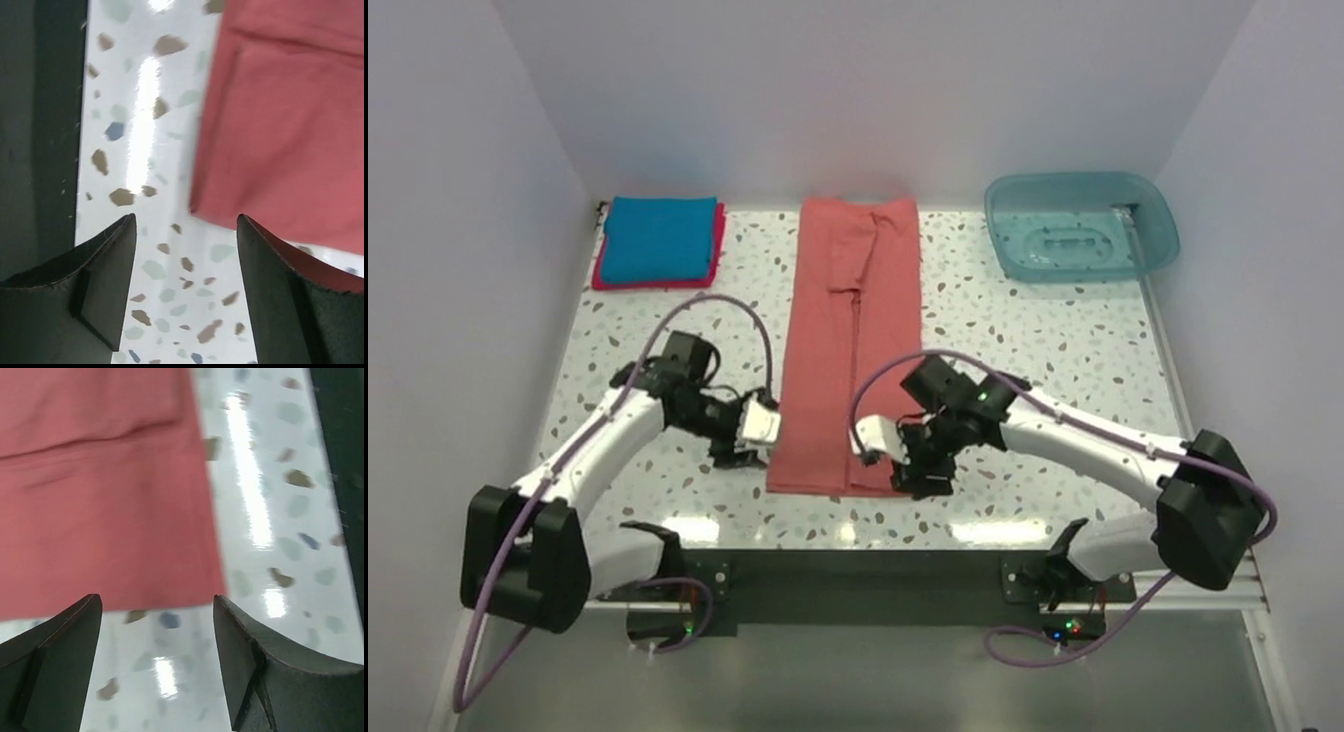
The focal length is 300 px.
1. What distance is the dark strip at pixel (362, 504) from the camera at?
21.0 centimetres
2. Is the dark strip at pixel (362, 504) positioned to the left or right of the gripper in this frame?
right
